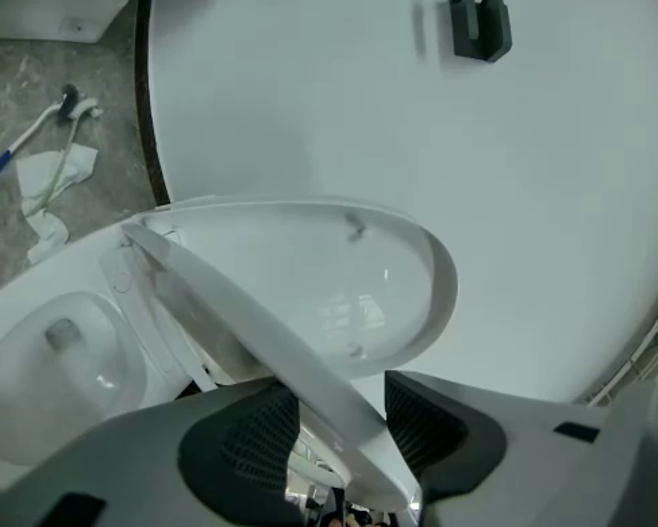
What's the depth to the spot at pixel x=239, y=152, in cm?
52.3

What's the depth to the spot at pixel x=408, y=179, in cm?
45.6

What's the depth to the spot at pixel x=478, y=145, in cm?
37.3

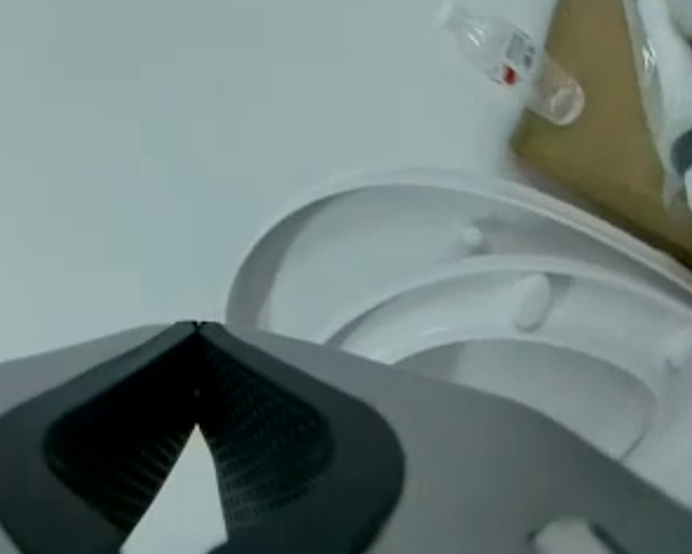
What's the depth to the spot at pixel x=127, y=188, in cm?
48.0

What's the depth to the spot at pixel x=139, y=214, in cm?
50.2

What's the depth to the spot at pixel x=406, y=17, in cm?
42.6

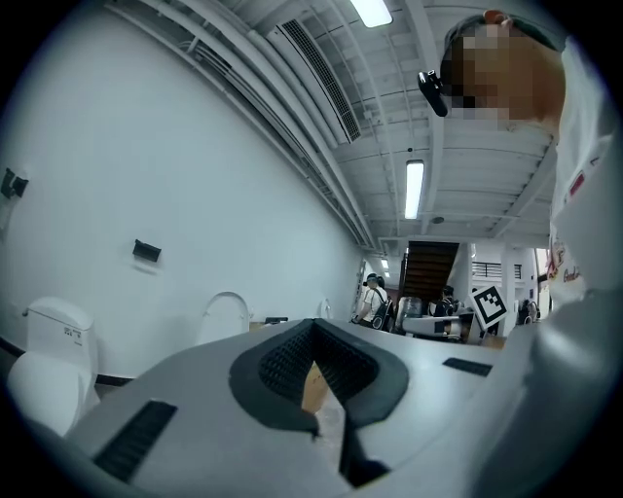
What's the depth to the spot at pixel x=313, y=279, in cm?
215.6

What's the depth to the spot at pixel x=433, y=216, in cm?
204.6

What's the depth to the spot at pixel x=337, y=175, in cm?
164.3

